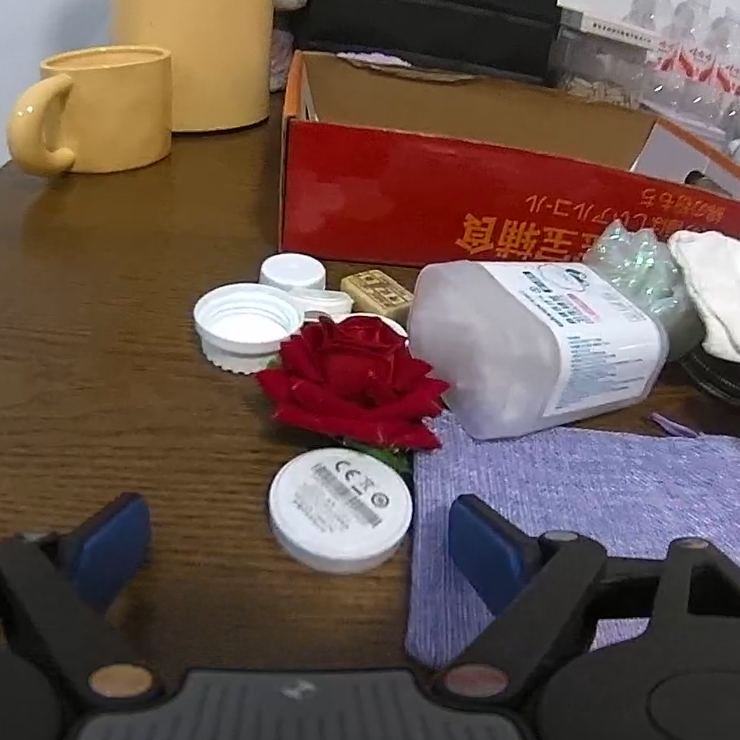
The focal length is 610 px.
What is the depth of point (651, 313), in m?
0.206
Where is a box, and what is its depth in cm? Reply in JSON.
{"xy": [401, 169], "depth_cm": 26.1}
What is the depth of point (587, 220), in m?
0.272
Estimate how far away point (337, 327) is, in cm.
18.9
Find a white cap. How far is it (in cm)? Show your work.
Pixel: (338, 506)
Edge pixels: (270, 488), (405, 533)
Apparent span = √((405 - 270)² + (533 - 488)²) = 142 px
Actual span ≈ 4.0 cm
Distance = focal length · actual span / apparent span = 610 · 4.0 / 142 = 17.2 cm
